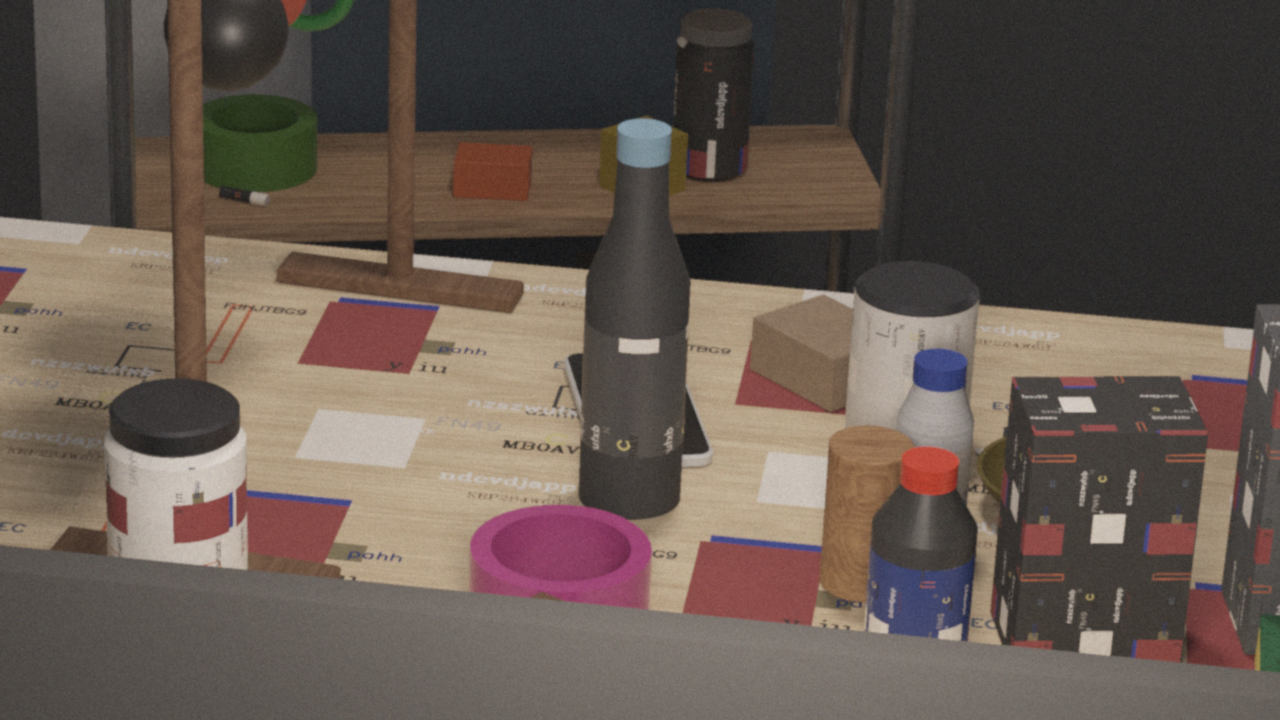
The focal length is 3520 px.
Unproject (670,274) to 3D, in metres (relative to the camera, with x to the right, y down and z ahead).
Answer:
(0.017, -0.048, 1.981)

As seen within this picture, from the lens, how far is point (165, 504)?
71.94 inches

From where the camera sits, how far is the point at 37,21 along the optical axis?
394.4cm

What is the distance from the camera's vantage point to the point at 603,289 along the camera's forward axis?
1.982m

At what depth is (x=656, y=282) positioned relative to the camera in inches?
77.82

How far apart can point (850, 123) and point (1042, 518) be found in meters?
1.378

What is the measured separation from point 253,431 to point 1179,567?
1.899 ft

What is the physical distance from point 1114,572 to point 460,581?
364 millimetres

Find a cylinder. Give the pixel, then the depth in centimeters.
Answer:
[856,502], 193.2 centimeters

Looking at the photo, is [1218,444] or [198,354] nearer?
[198,354]

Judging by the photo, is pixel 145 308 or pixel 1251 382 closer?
pixel 1251 382

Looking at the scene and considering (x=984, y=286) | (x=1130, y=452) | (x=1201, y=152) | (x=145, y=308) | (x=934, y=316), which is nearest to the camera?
(x=1130, y=452)

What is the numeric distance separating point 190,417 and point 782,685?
1.921 feet

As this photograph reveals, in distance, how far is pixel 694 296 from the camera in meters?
2.321

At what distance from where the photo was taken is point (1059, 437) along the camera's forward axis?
1833mm

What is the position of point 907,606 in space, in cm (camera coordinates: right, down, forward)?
(14.0, 12.9, 184.8)

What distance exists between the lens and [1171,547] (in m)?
1.867

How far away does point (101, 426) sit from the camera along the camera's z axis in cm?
211.7
